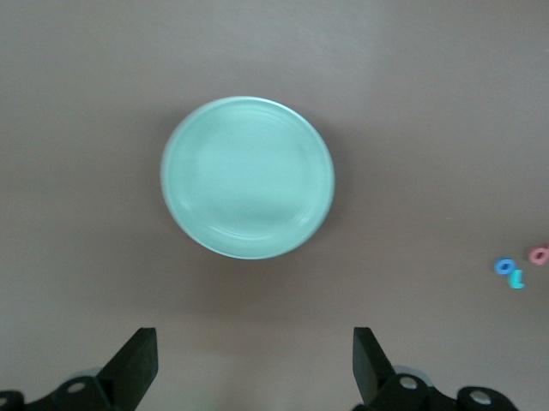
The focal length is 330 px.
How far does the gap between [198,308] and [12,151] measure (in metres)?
0.308

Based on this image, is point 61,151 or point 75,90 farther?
point 61,151

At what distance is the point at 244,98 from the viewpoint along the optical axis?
1.163 feet

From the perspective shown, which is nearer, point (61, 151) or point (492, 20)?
point (492, 20)

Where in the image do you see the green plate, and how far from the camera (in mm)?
(247, 178), 409 mm

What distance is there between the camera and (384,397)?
98 mm

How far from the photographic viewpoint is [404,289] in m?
0.475

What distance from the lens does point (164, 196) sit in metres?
0.420

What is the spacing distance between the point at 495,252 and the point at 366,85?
0.965 ft

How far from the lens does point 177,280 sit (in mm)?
465

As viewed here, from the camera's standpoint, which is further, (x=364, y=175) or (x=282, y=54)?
(x=364, y=175)

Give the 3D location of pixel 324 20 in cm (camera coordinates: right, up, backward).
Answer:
(5.0, 20.0, -35.1)

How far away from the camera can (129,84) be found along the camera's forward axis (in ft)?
1.217

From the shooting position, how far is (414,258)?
1.498ft

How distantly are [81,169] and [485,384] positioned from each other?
693 millimetres

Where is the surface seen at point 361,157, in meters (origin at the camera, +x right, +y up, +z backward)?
(0.103, 0.064, -0.405)

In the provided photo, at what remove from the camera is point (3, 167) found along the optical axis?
1.323 ft

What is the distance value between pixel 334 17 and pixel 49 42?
30.6cm
